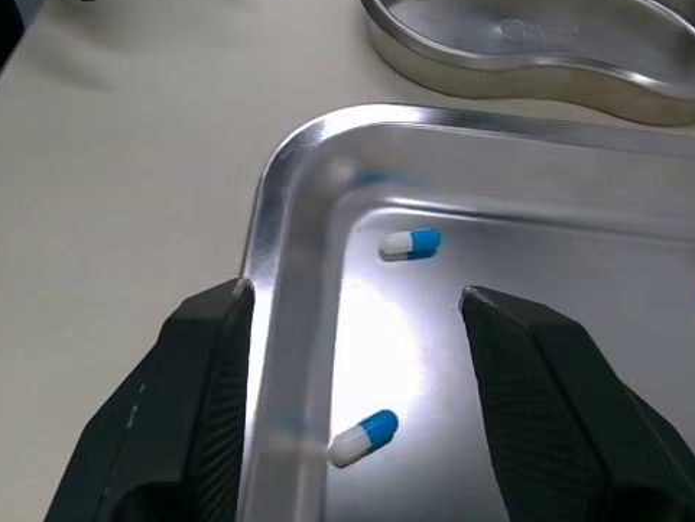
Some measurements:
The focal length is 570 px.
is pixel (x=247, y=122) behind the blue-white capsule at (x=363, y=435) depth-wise yes
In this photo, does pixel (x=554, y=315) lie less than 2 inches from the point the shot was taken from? no
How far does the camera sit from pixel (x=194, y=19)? It's about 10.2 inches away.
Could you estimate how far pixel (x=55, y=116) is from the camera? Maybe 8.7 inches.
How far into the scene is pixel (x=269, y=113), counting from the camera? Its depth is about 9.1 inches.
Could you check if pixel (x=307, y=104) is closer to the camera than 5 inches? no
